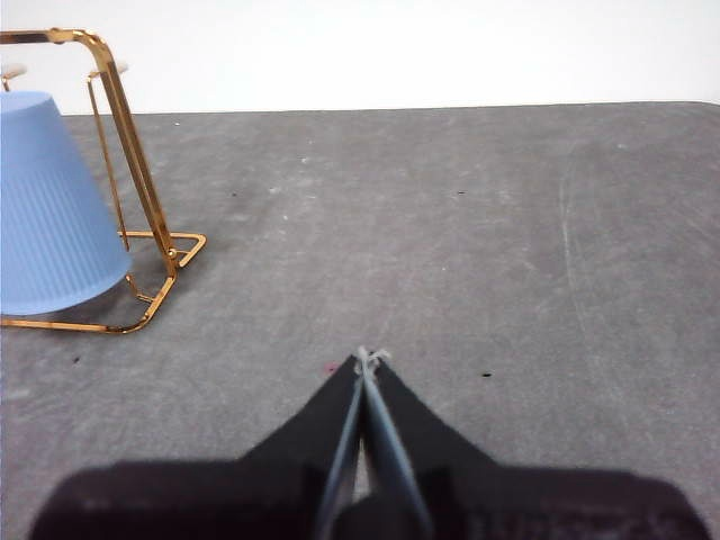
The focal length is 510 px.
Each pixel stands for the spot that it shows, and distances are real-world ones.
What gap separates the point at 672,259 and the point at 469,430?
228 mm

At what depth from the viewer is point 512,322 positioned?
324mm

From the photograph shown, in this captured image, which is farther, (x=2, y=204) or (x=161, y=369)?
(x=161, y=369)

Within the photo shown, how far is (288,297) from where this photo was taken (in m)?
0.356

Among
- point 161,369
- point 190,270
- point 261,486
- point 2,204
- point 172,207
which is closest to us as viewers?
point 261,486

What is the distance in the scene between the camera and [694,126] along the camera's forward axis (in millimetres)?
610

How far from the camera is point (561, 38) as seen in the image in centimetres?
66.5

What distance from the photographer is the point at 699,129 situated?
60.2 cm

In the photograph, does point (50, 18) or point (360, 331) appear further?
point (50, 18)

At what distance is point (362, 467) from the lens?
9.44 inches

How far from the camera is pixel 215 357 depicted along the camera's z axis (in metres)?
0.308

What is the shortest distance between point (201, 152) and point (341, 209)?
235 millimetres

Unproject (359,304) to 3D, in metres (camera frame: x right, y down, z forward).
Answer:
(-0.007, 0.025, 0.347)

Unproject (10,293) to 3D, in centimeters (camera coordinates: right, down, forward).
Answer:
(-19.5, 1.3, 27.7)

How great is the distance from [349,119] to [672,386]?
52.5 centimetres

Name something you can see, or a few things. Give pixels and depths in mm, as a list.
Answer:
- rack (126, 146): 322 mm

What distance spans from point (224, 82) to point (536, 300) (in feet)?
1.866

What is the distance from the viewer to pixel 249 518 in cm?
5.3
